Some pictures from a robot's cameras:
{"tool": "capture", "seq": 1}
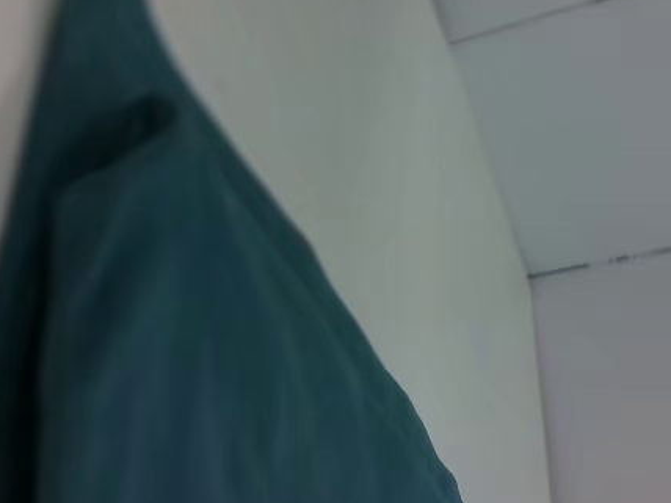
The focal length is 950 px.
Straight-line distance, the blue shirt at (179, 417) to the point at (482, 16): 770 millimetres.
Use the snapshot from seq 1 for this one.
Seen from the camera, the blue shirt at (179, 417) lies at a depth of 273 millimetres.
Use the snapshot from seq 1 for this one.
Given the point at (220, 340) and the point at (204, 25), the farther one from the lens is the point at (204, 25).
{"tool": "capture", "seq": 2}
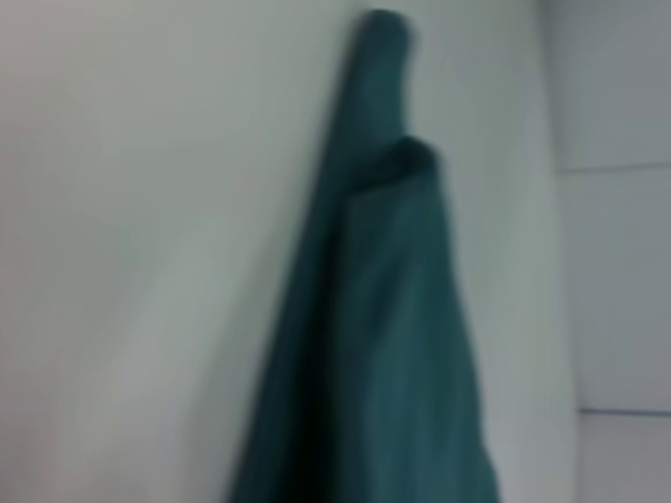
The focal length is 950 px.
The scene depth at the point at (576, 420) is 1199 millimetres.
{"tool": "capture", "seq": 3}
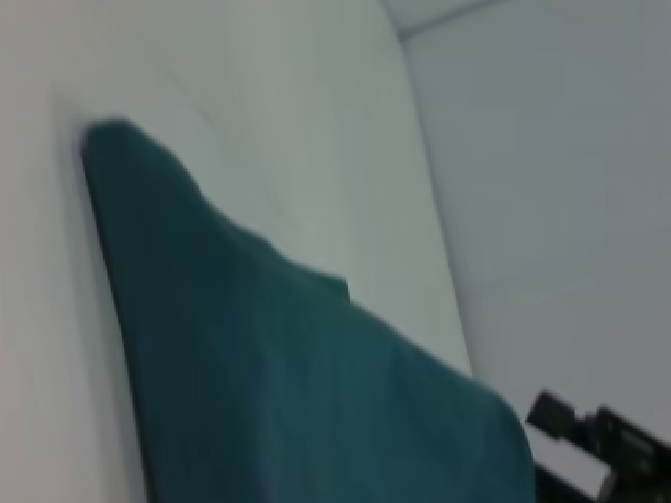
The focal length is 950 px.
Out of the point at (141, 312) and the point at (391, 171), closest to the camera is the point at (141, 312).
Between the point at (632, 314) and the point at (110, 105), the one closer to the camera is the point at (110, 105).
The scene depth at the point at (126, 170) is 323 millimetres.
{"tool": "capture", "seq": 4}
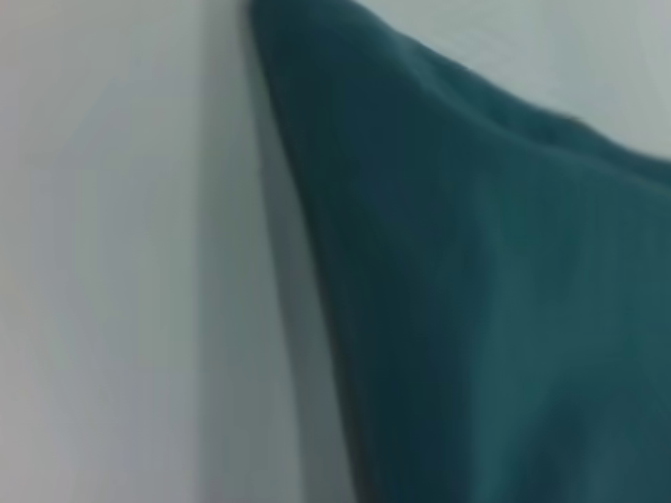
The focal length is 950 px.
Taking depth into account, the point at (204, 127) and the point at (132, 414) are 77 millimetres apart.
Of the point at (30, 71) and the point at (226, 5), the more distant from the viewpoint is the point at (226, 5).
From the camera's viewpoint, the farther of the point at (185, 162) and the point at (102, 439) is the point at (185, 162).
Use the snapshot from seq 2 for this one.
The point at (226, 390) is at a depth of 221 millimetres.
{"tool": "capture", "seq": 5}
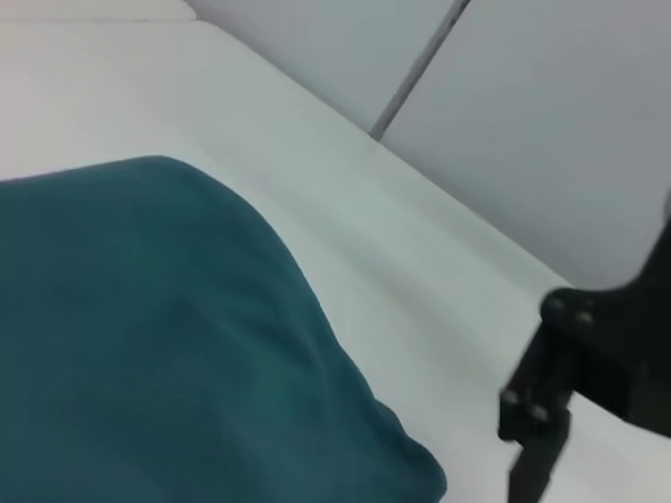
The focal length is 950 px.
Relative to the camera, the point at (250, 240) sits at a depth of 337 millimetres.
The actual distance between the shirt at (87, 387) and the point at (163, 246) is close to 66 millimetres.
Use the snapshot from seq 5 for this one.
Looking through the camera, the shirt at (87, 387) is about 275 millimetres away.
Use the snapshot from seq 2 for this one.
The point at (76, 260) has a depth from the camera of 162 millimetres.
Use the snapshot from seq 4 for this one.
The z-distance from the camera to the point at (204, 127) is 235 millimetres.
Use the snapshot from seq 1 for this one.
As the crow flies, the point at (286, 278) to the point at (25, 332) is 167 millimetres.
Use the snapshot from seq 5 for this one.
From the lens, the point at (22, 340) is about 277 millimetres away.
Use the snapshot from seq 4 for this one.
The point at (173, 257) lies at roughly 214 millimetres from the camera.
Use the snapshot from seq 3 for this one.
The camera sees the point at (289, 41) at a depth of 661 millimetres.
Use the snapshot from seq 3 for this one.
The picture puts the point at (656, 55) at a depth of 1041 millimetres.
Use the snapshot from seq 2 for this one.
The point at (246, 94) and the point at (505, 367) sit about 467 millimetres from each other.
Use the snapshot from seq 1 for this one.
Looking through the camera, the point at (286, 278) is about 383 millimetres away.
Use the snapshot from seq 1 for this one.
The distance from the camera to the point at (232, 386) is 314 millimetres.
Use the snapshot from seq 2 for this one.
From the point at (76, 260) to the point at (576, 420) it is 1111 millimetres.
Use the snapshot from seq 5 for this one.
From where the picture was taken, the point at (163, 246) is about 325 millimetres away.
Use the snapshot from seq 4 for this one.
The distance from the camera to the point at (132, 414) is 194 millimetres.
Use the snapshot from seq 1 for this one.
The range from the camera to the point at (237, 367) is 320 millimetres.
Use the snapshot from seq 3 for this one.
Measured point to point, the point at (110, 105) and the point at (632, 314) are 698 millimetres apart.
